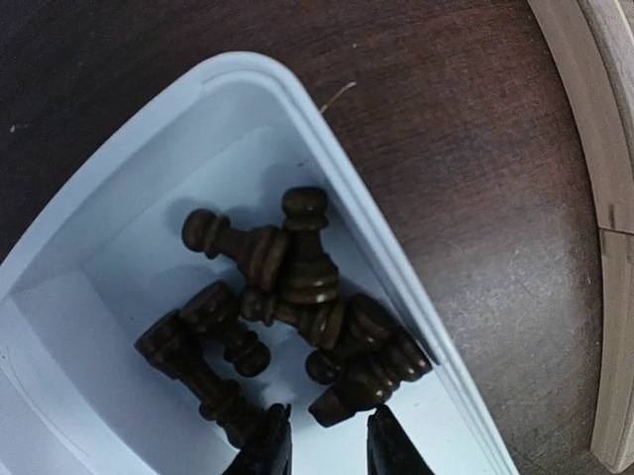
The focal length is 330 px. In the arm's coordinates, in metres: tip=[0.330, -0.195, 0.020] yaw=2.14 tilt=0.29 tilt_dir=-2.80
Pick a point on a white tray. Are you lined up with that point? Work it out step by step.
White tray: pixel (157, 170)
Going straight down, the gripper lands at: (329, 419)
Error right in the picture: about -0.038 m
Error up in the picture: about 0.073 m
Picture right, in the arm's axes = (cos(yaw), sin(yaw)) = (cos(2.14), sin(2.14)) = (-0.539, 0.842)
Picture up, in the arm's axes = (-sin(yaw), cos(yaw)) = (-0.842, -0.539)
Move = error right * picture right + error up * picture up = -0.038 * (-0.539, 0.842) + 0.073 * (-0.842, -0.539) = (-0.041, -0.071) m
Goal = tip + move = (0.330, -0.195) + (-0.041, -0.071) = (0.289, -0.266) m
Length of the move = sqrt((-0.041)^2 + (-0.071)^2) = 0.082 m
Lined up (within 0.02 m)? 0.082 >= 0.02, so no
